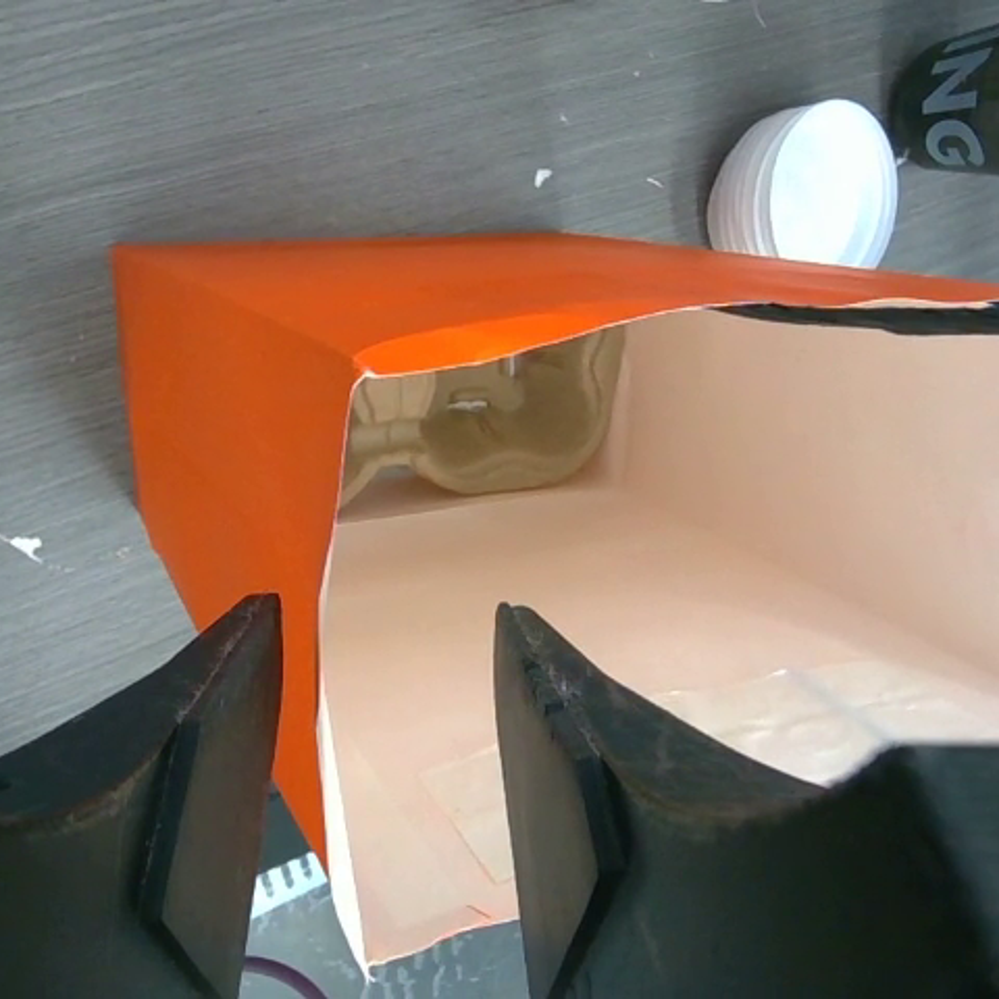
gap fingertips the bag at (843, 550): 205 millimeters
